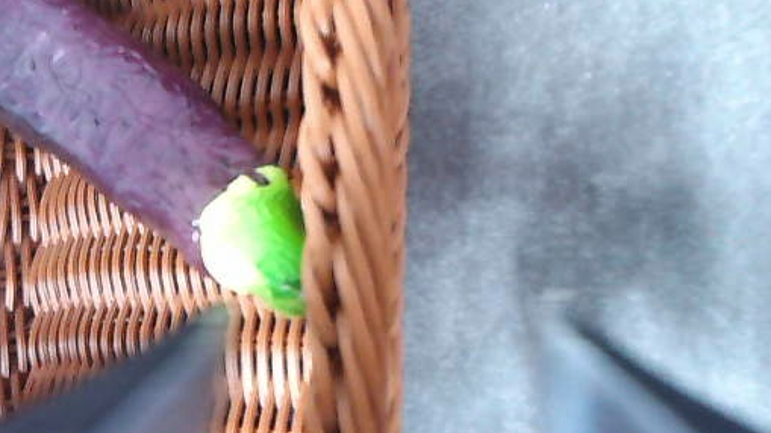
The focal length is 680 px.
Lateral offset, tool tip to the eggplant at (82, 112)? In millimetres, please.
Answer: Left: 74 millimetres.
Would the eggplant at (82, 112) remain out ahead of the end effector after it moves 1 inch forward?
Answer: Yep.
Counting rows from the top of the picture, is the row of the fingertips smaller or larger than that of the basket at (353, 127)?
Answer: Larger.
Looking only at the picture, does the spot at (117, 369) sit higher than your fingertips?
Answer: Nope.
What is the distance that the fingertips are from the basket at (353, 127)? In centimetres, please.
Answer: Around 4.4 centimetres.
